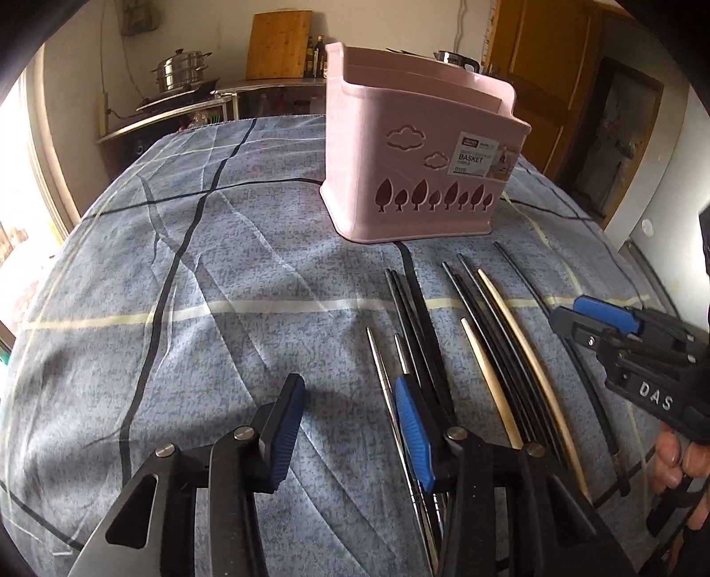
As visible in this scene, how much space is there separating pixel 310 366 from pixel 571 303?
8.33 inches

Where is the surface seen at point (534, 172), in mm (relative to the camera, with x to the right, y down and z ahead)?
(349, -264, 386)

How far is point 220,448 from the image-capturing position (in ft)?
0.216

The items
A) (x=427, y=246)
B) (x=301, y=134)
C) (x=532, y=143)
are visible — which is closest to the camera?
(x=427, y=246)

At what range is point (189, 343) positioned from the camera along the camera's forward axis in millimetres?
129

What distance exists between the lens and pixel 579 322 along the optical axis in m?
0.121

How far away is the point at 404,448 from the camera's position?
0.110 m

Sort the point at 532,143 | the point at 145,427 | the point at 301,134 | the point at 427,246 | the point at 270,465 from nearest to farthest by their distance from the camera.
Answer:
the point at 270,465 < the point at 145,427 < the point at 427,246 < the point at 301,134 < the point at 532,143

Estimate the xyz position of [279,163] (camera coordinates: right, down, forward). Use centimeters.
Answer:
(-8.0, -16.2, 26.2)

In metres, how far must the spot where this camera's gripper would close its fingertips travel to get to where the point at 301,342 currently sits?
0.032

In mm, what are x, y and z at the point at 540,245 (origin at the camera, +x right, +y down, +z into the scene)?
(188, -65, 218)

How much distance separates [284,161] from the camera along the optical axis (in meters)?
0.265

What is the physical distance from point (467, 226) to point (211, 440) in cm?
23.5

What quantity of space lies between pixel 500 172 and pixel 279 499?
0.830 ft

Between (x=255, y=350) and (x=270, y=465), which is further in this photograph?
(x=255, y=350)

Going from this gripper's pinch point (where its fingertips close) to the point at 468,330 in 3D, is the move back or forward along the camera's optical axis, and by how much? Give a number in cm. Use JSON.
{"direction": "forward", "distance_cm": 1.9}

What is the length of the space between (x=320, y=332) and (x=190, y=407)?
7.8 cm

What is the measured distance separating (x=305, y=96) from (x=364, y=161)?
1399mm

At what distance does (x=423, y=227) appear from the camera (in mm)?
200

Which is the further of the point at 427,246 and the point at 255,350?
the point at 427,246

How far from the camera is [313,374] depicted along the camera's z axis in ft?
0.418

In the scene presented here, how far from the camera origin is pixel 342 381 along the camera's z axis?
0.127m

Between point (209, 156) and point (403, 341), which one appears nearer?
point (403, 341)

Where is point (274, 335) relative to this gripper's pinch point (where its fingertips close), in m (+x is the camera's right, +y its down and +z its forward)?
(-0.040, -0.022, 0.007)

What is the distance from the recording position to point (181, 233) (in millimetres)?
182

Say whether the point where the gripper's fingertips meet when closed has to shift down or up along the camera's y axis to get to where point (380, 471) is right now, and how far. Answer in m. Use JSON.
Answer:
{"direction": "down", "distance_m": 0.035}

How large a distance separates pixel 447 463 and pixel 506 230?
23.6 centimetres
